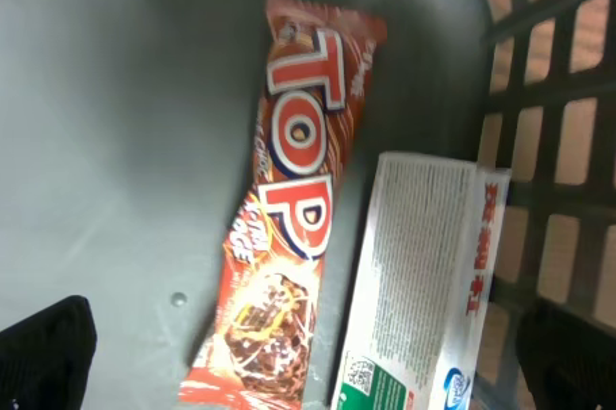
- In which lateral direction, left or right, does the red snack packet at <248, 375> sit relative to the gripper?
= left
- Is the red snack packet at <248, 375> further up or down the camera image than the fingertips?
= down
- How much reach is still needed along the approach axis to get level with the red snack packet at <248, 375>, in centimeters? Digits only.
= 5.8
